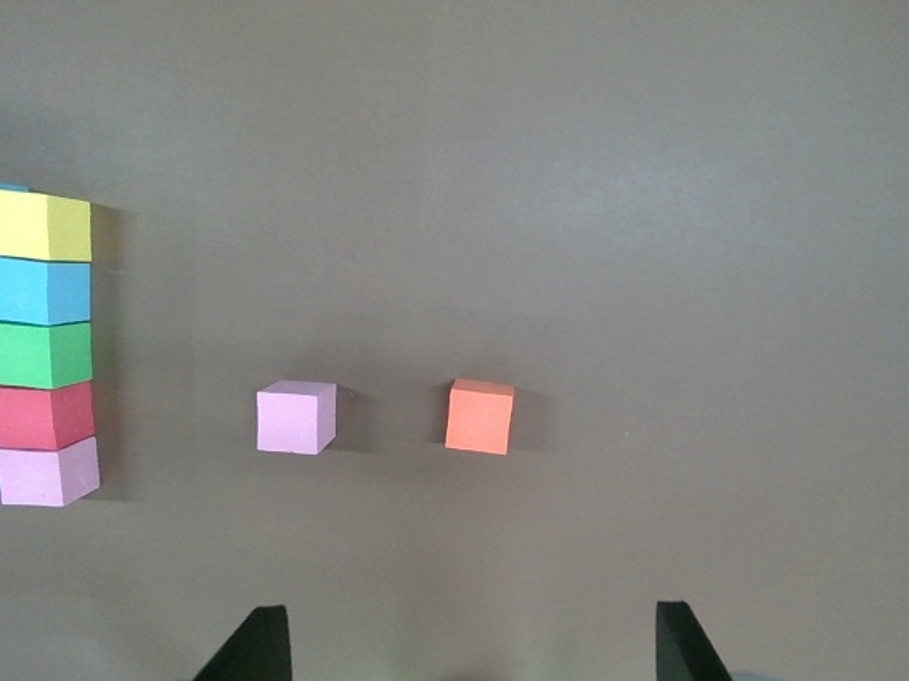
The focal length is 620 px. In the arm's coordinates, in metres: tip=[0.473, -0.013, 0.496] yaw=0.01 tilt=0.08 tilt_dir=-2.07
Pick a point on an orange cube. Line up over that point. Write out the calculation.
Orange cube: at (480, 405)
Going straight down, the gripper lands at: (517, 358)
Error right in the picture: about -0.034 m
Error up in the picture: about -0.039 m
Picture right, in the arm's axes = (cos(yaw), sin(yaw)) = (cos(0.01), sin(0.01)) = (1.000, 0.010)
Picture up, in the arm's axes = (-sin(yaw), cos(yaw)) = (-0.010, 1.000)
Move = error right * picture right + error up * picture up = -0.034 * (1.000, 0.010) + (-0.039) * (-0.010, 1.000) = (-0.034, -0.039) m
Goal = tip + move = (0.473, -0.013) + (-0.034, -0.039) = (0.439, -0.052) m
Length of the move = sqrt((-0.034)^2 + (-0.039)^2) = 0.052 m
Lined up before moving (within 0.02 m)? 0.052 >= 0.02, so no
